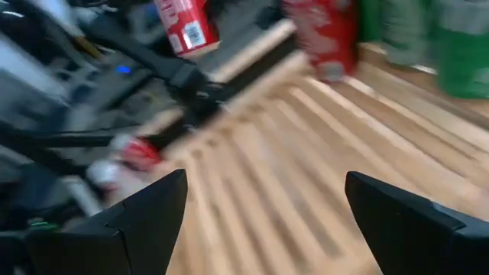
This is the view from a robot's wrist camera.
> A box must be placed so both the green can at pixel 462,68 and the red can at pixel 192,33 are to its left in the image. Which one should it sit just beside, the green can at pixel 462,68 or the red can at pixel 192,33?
the green can
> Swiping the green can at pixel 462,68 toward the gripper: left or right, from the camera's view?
left
